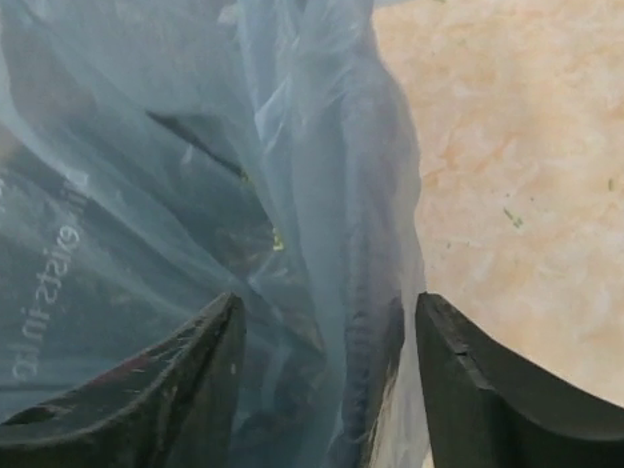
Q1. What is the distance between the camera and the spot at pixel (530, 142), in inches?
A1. That's 17.0 in.

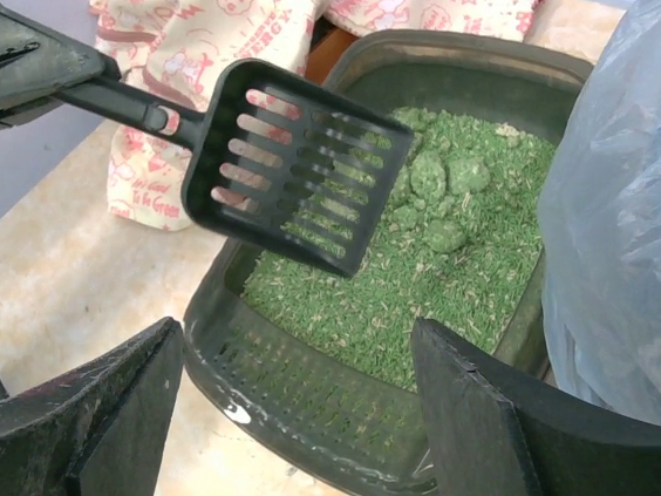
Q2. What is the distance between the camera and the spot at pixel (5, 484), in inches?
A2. That's 2.3 in.

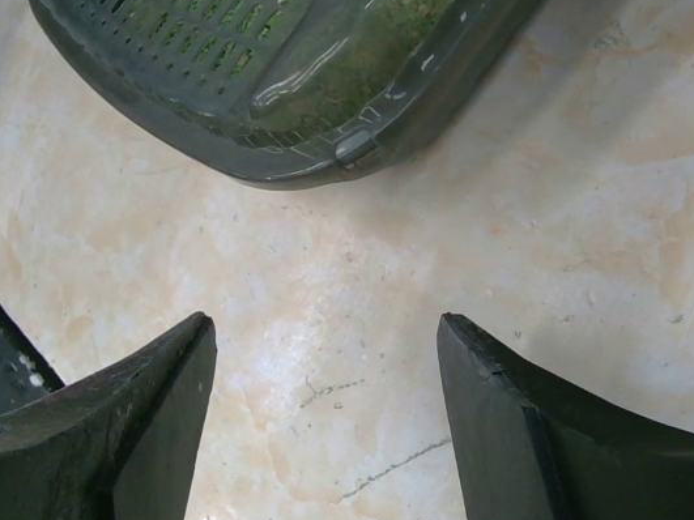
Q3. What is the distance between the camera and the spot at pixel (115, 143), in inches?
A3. That's 12.9 in.

